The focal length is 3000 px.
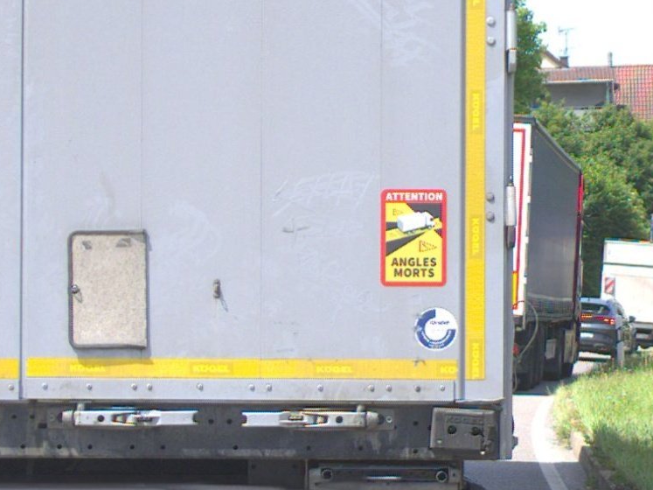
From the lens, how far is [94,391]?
305 inches

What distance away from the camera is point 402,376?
25.1 feet

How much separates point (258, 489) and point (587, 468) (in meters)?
12.9

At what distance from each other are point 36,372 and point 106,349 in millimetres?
229

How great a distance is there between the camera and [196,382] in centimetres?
772

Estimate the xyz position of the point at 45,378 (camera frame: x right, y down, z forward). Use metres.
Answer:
(-0.73, 0.34, 7.71)

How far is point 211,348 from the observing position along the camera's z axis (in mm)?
7947

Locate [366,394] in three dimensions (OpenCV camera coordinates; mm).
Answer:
(104, 384, 7744)

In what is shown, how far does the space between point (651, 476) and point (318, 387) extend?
12556 mm

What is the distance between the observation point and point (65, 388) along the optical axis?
7.69m

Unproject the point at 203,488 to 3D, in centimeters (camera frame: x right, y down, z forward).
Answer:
(-55, 108, 1331)

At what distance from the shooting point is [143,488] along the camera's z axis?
1327 centimetres

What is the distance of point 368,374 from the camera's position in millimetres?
7723

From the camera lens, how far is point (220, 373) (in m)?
7.71

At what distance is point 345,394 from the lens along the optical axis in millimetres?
7740

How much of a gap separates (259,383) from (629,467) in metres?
14.2
